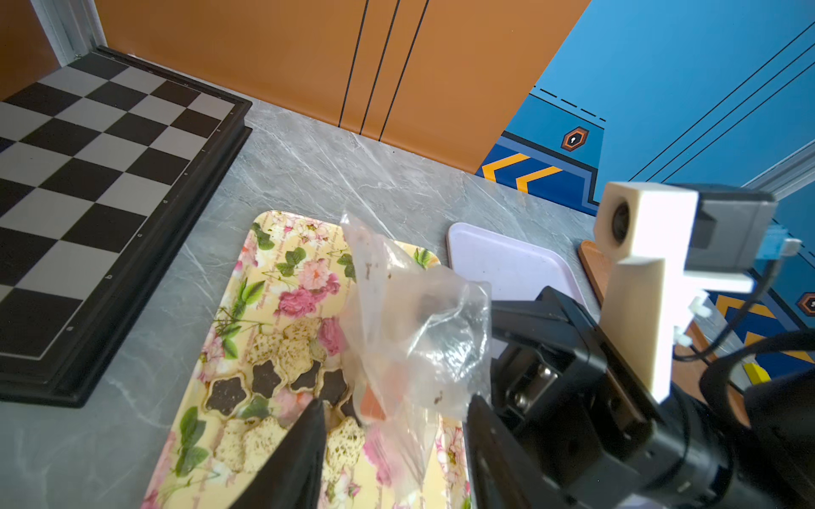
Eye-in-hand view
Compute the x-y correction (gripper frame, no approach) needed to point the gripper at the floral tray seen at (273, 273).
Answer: left 12.1 centimetres, then down 5.6 centimetres
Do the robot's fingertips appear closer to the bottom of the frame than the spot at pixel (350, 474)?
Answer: no
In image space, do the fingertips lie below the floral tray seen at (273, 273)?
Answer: yes
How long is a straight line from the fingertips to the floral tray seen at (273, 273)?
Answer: 22.0 centimetres
